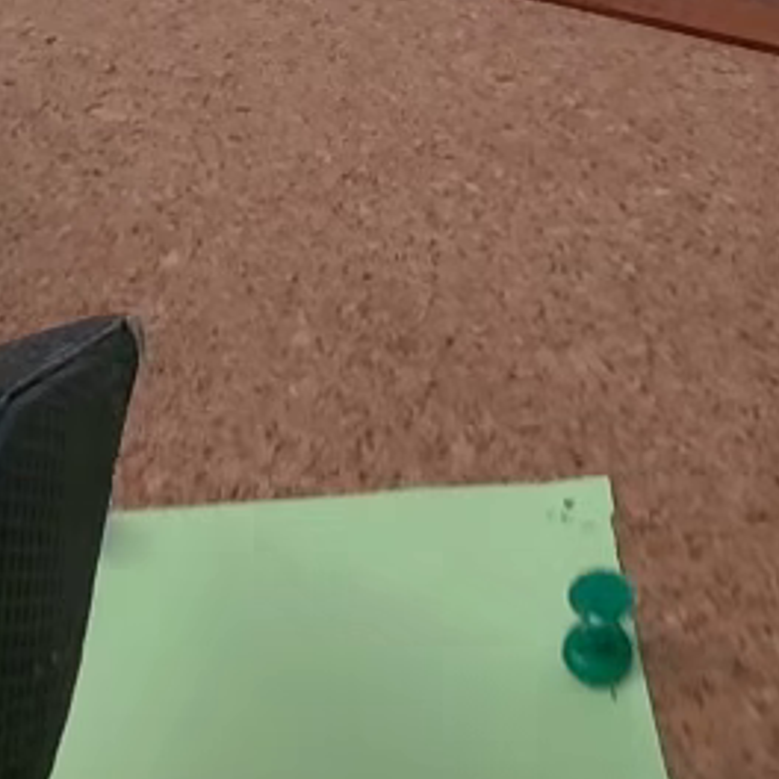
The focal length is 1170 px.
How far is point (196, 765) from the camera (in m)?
0.122
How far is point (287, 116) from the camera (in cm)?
21.2
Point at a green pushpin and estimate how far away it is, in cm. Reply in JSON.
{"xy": [597, 650], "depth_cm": 12.5}
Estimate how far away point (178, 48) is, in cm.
23.4
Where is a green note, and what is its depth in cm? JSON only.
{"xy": [334, 724], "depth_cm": 12.4}
